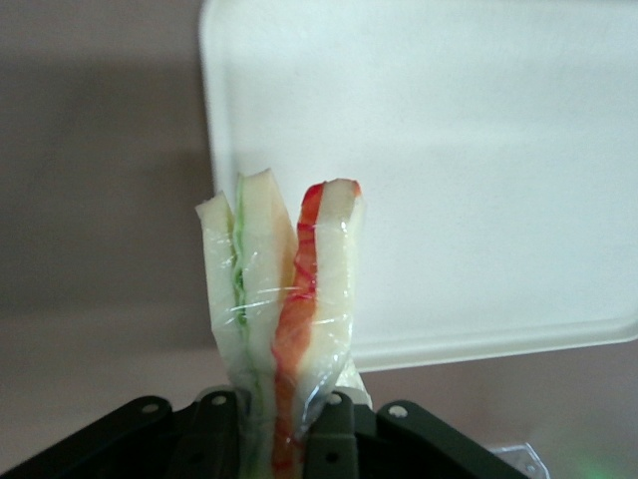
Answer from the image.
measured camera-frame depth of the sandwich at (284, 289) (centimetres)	12.1
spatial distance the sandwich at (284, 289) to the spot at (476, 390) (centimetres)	31.7
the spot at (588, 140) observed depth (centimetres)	26.1
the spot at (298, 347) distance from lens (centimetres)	11.1
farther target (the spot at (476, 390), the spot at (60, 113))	spot at (476, 390)
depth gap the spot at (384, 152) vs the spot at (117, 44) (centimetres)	4.9
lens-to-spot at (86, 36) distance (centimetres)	18.6
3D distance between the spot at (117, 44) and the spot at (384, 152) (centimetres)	15.4
